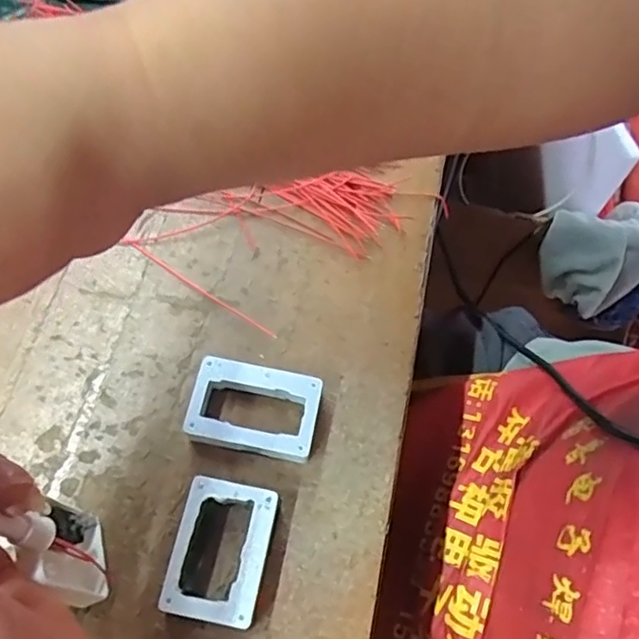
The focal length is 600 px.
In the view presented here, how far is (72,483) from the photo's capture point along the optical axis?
284 mm

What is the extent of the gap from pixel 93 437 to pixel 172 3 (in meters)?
0.215

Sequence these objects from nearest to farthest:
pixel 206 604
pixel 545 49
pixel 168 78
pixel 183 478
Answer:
pixel 168 78
pixel 545 49
pixel 206 604
pixel 183 478

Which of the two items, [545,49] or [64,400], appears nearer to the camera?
[545,49]

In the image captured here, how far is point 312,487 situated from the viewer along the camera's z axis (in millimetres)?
289

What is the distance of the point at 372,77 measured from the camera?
0.165 m

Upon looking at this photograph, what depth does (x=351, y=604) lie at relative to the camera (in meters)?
0.269

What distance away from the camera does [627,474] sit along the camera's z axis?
280mm

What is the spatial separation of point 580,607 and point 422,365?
20.1cm

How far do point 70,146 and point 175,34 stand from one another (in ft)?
0.123

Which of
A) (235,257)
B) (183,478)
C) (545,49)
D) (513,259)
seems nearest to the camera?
(545,49)

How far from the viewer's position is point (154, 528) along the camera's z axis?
278 mm

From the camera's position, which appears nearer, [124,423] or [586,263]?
[124,423]

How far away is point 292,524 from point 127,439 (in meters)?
0.090

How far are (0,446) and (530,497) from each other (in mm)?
278

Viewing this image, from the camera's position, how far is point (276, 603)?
0.267 meters

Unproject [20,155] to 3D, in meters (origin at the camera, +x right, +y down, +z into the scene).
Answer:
(-0.058, -0.032, 0.117)

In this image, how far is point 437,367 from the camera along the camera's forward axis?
17.17 inches

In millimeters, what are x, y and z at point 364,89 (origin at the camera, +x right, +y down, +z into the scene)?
(12, -63, 166)

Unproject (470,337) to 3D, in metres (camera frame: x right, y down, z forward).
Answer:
(0.112, 0.013, 0.448)

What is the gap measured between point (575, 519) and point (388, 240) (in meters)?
0.175

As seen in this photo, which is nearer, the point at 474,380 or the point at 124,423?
the point at 124,423

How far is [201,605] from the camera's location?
0.251 m
